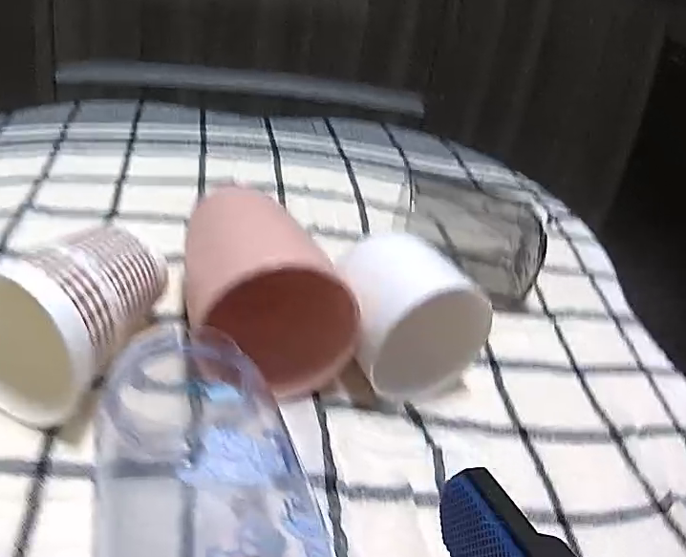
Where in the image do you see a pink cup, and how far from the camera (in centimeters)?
(268, 299), 26.9 centimeters

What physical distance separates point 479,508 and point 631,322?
1.156 feet

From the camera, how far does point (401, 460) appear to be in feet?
0.83

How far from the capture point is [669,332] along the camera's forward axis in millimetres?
859

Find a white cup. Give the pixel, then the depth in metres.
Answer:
(417, 318), 0.255 metres

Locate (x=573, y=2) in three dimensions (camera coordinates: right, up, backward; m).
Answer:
(0.405, 0.445, -0.841)

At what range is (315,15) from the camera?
0.82 meters

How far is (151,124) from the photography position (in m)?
0.50

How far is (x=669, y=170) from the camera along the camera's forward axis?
869 mm

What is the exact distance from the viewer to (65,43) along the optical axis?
2.544 ft

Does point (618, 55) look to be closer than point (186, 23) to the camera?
No

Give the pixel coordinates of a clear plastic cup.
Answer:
(221,519)

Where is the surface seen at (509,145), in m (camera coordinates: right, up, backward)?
(0.300, 0.229, -0.986)

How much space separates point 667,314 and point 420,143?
1.893 ft

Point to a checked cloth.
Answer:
[541,452]

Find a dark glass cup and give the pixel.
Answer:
(488, 237)

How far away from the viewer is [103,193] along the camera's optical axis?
0.39 metres

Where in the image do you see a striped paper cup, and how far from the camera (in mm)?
(53, 318), 192 mm

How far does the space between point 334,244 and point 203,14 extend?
57.6 cm

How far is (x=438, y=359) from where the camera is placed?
28.0 centimetres

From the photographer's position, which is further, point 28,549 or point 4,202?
point 4,202

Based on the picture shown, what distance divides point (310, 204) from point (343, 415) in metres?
0.20

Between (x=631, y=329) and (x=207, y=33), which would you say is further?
(x=207, y=33)
